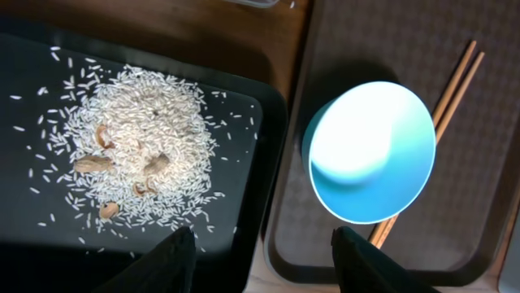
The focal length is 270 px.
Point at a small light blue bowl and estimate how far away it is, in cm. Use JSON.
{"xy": [366, 194], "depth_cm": 25.4}
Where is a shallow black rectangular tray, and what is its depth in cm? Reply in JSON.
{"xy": [45, 260], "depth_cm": 21.1}
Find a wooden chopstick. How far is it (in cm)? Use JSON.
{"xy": [383, 228], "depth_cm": 28.6}
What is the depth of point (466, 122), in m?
0.292
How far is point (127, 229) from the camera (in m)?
0.224
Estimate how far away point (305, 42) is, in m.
0.233
